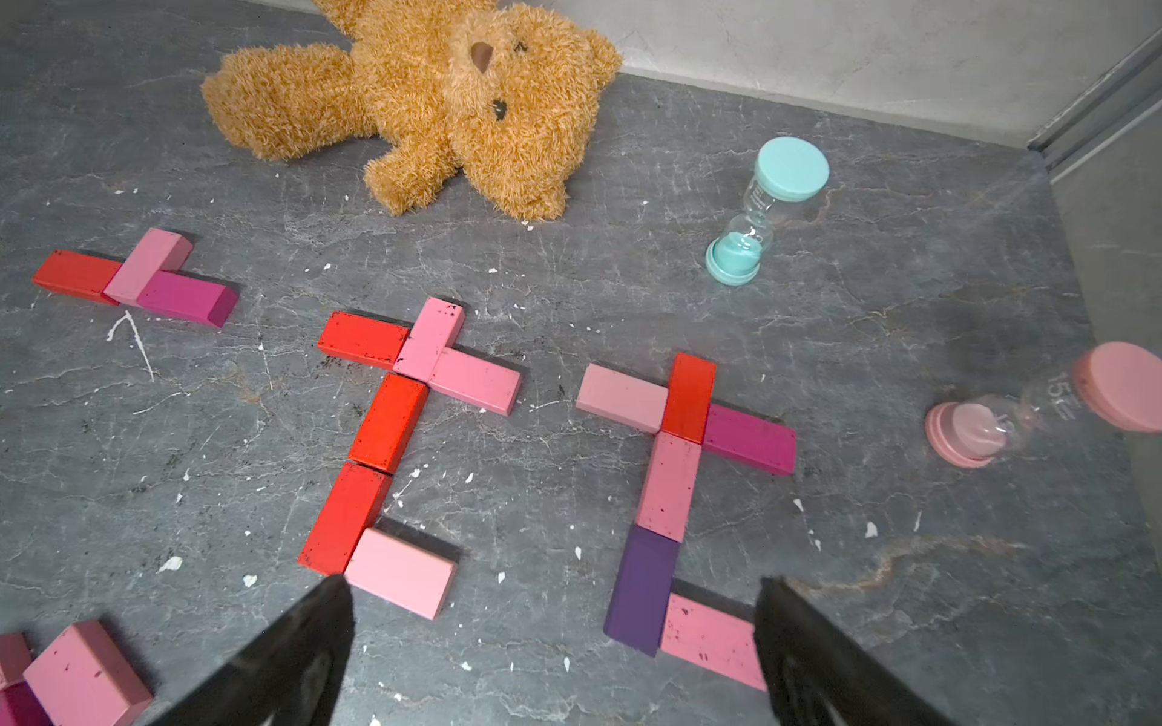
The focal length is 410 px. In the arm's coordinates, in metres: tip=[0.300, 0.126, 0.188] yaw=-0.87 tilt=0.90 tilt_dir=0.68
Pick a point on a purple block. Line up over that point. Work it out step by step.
Purple block: pixel (635, 618)
Where the gripper would land: (554, 578)
Error right in the picture ~ 0.047 m
Error up in the picture ~ -0.019 m
Picture right, in the arm's axes = (cos(yaw), sin(yaw)) = (cos(-0.87), sin(-0.87)) = (0.645, -0.764)
Picture up, in the arm's axes = (-sin(yaw), cos(yaw)) = (0.764, 0.645)
Move = error right * picture right + error up * picture up = 0.047 * (0.645, -0.764) + (-0.019) * (0.764, 0.645) = (0.016, -0.048) m
Target = tip + move = (0.300, 0.126) + (0.016, -0.048) = (0.316, 0.078) m
Distance to move = sqrt(0.016**2 + (-0.048)**2) = 0.051 m
Lined up to begin with (within 0.02 m)? 0.051 >= 0.02, so no
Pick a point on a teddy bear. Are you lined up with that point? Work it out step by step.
Teddy bear: pixel (478, 84)
Where the gripper would land: (554, 578)
Error right in the picture ~ -0.057 m
Error up in the picture ~ 0.290 m
Picture right, in the arm's axes = (cos(yaw), sin(yaw)) = (cos(-0.87), sin(-0.87)) = (0.645, -0.764)
Picture up, in the arm's axes = (-sin(yaw), cos(yaw)) = (0.764, 0.645)
Move = error right * picture right + error up * picture up = -0.057 * (0.645, -0.764) + 0.290 * (0.764, 0.645) = (0.185, 0.231) m
Target = tip + move = (0.300, 0.126) + (0.185, 0.231) = (0.485, 0.357) m
Distance to move = sqrt(0.185**2 + 0.231**2) = 0.296 m
Lined up (within 0.02 m)? 0.296 >= 0.02, so no
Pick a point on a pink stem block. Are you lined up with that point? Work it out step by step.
Pink stem block: pixel (163, 250)
Where the gripper would land: (554, 578)
Error right in the picture ~ -0.314 m
Error up in the picture ~ 0.218 m
Picture right, in the arm's axes = (cos(yaw), sin(yaw)) = (cos(-0.87), sin(-0.87)) = (0.645, -0.764)
Picture up, in the arm's axes = (-sin(yaw), cos(yaw)) = (0.764, 0.645)
Move = error right * picture right + error up * picture up = -0.314 * (0.645, -0.764) + 0.218 * (0.764, 0.645) = (-0.036, 0.381) m
Target = tip + move = (0.300, 0.126) + (-0.036, 0.381) = (0.264, 0.507) m
Distance to move = sqrt((-0.036)**2 + 0.381**2) = 0.383 m
Lined up (within 0.02 m)? 0.383 >= 0.02, so no
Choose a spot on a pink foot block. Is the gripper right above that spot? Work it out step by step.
Pink foot block: pixel (86, 686)
Where the gripper would land: (554, 578)
Error right in the picture ~ -0.254 m
Error up in the picture ~ -0.051 m
Picture right, in the arm's axes = (cos(yaw), sin(yaw)) = (cos(-0.87), sin(-0.87)) = (0.645, -0.764)
Picture up, in the arm's axes = (-sin(yaw), cos(yaw)) = (0.764, 0.645)
Move = error right * picture right + error up * picture up = -0.254 * (0.645, -0.764) + (-0.051) * (0.764, 0.645) = (-0.203, 0.161) m
Target = tip + move = (0.300, 0.126) + (-0.203, 0.161) = (0.097, 0.287) m
Distance to move = sqrt((-0.203)**2 + 0.161**2) = 0.259 m
Lined up (within 0.02 m)? 0.259 >= 0.02, so no
